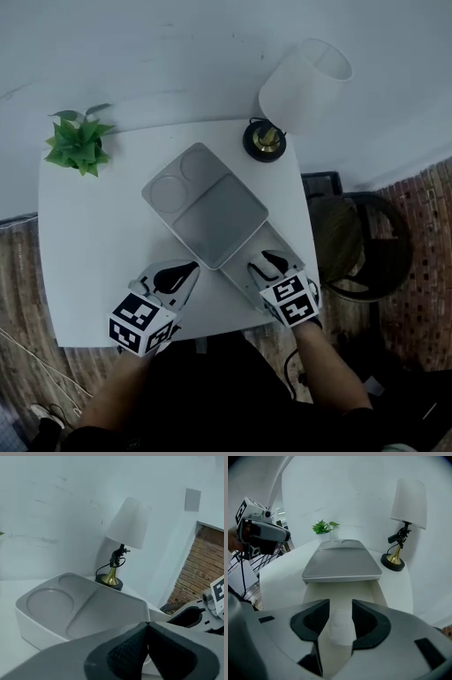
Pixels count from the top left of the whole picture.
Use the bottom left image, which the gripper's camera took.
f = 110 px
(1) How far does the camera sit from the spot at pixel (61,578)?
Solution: 12.0 in.
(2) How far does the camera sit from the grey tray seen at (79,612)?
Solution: 8.4 in.
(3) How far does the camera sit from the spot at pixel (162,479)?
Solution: 21.5 in.
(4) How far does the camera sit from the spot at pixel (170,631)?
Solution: 2.9 in.
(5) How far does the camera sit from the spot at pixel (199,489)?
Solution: 26.1 in.
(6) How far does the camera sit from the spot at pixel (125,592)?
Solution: 20.3 in.
